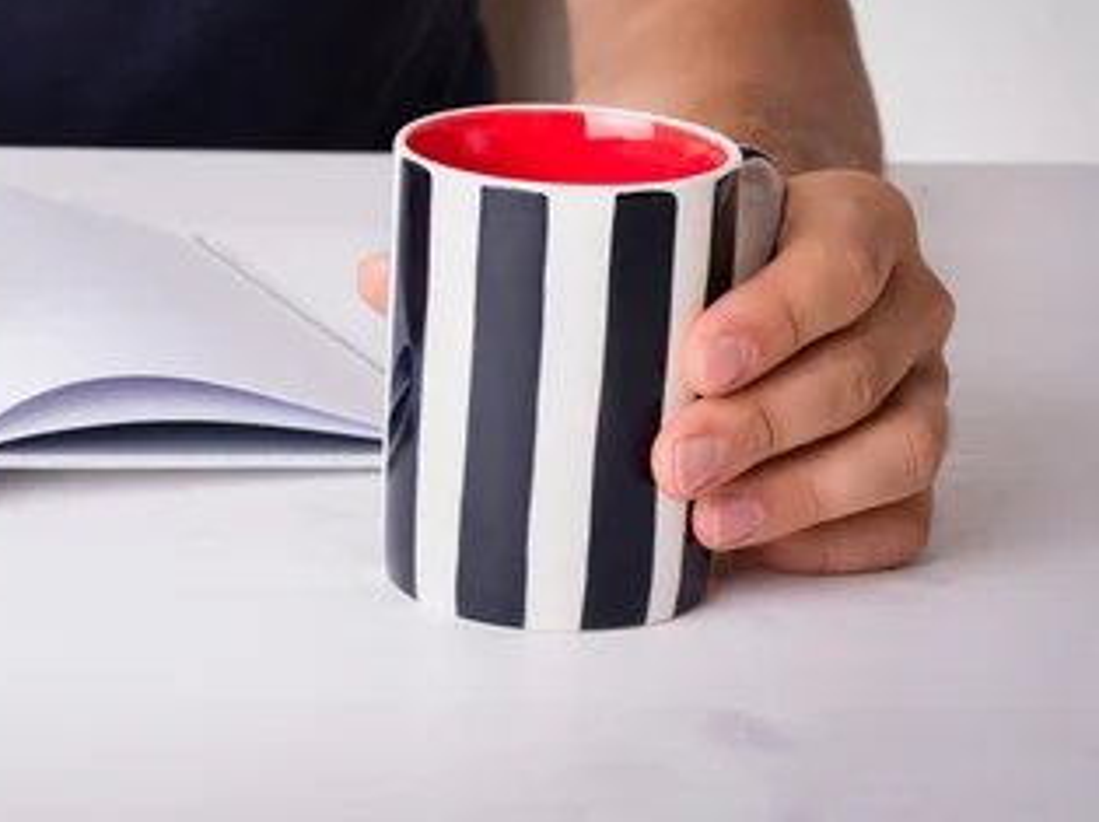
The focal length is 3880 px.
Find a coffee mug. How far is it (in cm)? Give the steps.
Position in the image: (554, 358)
Edges: (512, 624), (589, 106)
Size in pixels = sqrt((589 - 512)^2 + (624 - 106)^2) = 524 px
Real size: about 9.9 cm
Distance from the camera = focal length * real size / size in pixels = 3880 * 9.9 / 524 = 73.3 cm
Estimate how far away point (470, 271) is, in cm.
72.4
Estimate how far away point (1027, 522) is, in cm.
80.7
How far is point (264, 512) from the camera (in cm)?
80.5
